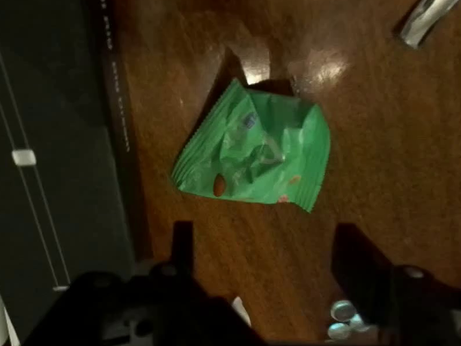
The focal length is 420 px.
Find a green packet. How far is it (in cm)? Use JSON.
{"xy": [254, 155], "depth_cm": 23.8}
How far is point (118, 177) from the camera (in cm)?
21.2
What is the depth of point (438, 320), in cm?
9.4
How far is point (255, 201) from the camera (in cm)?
26.5
